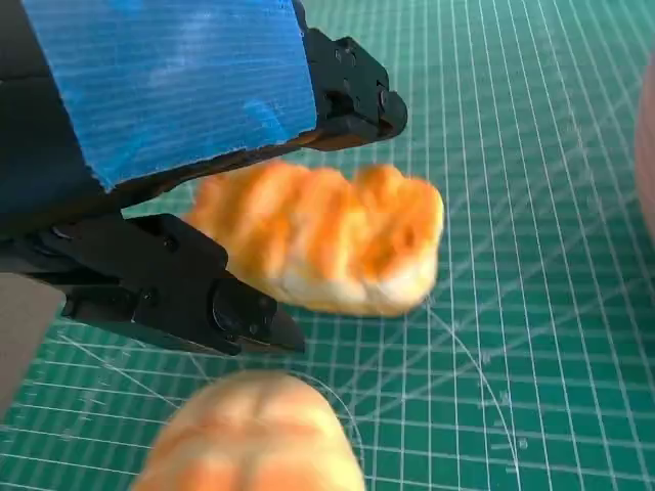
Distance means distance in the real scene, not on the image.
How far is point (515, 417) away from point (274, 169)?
0.13 meters

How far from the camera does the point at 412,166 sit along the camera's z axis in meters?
0.22

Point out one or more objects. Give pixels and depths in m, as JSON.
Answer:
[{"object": "round bun", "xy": [252, 436], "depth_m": 0.113}, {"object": "long bread", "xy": [329, 240], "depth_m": 0.153}]

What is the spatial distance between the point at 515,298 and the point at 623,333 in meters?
0.04

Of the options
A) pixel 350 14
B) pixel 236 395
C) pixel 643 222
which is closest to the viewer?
pixel 236 395

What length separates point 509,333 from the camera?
0.16m

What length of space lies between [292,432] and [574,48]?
278 mm

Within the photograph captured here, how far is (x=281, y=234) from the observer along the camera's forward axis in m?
0.16

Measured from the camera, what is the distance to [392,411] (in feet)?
0.50

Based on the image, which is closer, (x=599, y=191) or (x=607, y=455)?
(x=607, y=455)

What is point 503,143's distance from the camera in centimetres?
21.6

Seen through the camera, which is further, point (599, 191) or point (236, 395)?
point (599, 191)

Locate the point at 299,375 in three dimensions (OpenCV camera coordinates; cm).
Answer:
(-1.1, 5.3, 16.5)

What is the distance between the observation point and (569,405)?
0.468 feet

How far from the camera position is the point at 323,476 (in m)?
0.10

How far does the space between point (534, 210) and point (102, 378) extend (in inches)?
8.43

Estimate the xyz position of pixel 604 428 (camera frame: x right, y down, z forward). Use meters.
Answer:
(0.096, 0.062, 0.137)

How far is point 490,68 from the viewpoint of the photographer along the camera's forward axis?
9.93 inches
